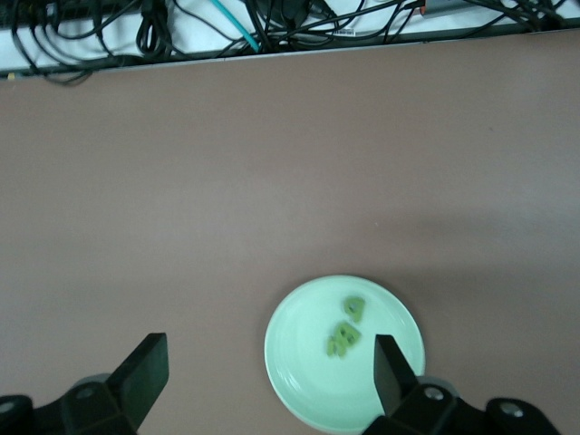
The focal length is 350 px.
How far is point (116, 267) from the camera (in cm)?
51.4
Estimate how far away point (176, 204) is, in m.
0.502
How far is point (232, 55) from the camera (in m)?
0.497
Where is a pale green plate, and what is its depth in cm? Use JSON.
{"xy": [329, 391], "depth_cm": 46.8}
